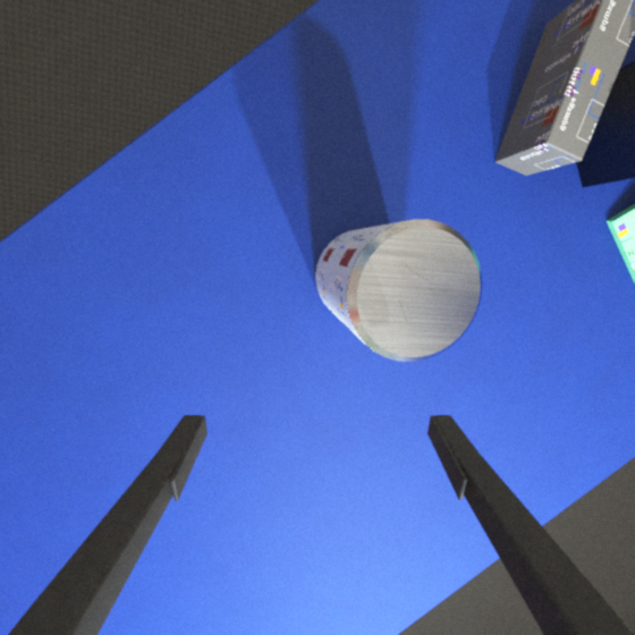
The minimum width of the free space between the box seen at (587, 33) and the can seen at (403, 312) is 4.3 in.
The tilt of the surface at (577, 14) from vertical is 0°.
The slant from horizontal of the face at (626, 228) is 17°.
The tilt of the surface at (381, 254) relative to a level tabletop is 1°.
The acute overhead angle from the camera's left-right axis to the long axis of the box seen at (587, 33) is 73°.
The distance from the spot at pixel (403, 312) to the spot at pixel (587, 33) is 8.9 in.
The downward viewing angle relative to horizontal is 75°.
